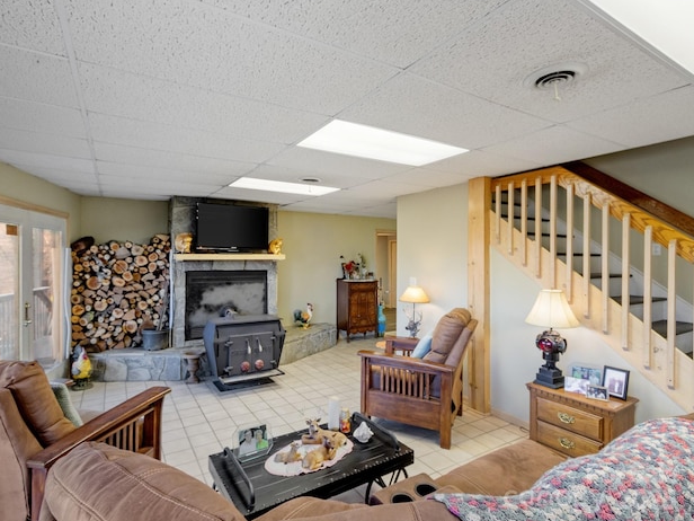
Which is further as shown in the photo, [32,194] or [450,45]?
[32,194]

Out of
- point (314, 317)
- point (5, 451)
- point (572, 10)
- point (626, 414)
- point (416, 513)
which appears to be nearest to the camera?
point (416, 513)

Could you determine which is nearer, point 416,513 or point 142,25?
point 416,513

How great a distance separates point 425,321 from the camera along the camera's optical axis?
14.7ft

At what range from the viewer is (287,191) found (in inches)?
179

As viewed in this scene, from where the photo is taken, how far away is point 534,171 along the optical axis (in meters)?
3.39

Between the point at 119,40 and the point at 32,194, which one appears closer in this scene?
the point at 119,40

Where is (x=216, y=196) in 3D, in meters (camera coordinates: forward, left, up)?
(4.98, 1.77, 0.86)

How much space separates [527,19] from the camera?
48.8 inches

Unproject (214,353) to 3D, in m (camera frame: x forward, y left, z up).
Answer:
(4.26, 1.53, -1.08)

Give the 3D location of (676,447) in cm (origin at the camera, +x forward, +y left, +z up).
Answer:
(106, -93, -53)

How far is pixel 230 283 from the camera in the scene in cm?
533

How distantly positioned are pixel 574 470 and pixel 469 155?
238 cm

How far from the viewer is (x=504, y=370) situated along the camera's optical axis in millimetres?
3604

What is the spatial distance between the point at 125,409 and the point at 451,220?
339cm

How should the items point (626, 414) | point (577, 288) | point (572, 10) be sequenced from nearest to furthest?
point (572, 10)
point (626, 414)
point (577, 288)

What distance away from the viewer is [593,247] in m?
3.74

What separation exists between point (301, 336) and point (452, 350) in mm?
3059

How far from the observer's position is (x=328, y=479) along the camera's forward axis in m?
1.91

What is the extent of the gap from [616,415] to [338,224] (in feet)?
17.2

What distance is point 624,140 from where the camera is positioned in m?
2.53

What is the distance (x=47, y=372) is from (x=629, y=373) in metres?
5.23

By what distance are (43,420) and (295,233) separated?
5112 millimetres
